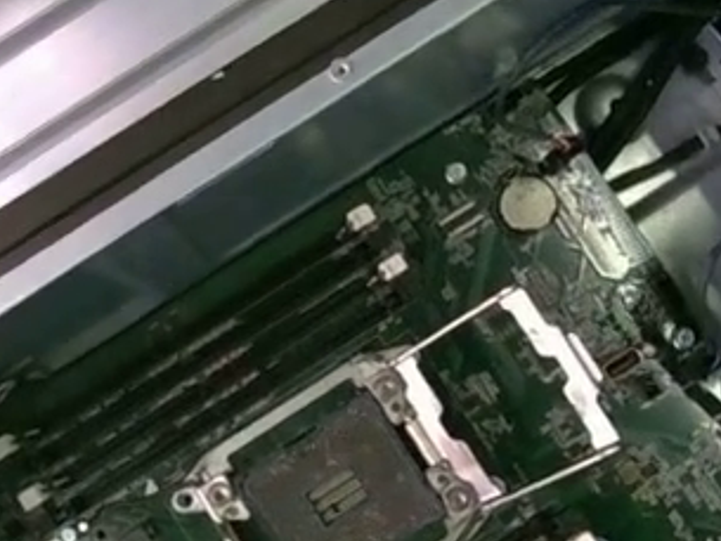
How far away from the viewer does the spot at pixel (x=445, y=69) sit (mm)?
277 millimeters
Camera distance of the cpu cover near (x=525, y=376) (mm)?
338 millimeters
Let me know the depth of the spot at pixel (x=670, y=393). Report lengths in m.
0.339 meters
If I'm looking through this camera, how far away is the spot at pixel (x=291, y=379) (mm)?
333 millimeters
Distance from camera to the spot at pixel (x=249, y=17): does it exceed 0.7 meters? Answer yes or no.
no
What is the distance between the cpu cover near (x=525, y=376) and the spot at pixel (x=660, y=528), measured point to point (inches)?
2.8 inches
